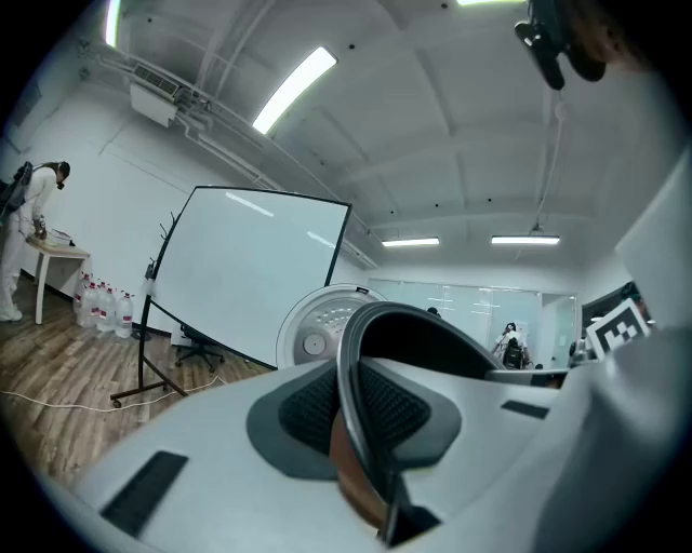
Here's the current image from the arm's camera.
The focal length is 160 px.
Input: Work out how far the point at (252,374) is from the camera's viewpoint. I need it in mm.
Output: It's roughly 1807 millimetres from the lens.
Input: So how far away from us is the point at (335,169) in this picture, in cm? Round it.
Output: I'd say 295 centimetres.
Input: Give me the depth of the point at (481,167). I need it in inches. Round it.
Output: 74 inches, roughly.
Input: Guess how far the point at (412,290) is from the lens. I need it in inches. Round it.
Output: 160 inches from the camera.
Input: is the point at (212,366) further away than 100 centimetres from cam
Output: Yes.
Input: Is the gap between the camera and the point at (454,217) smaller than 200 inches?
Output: Yes.
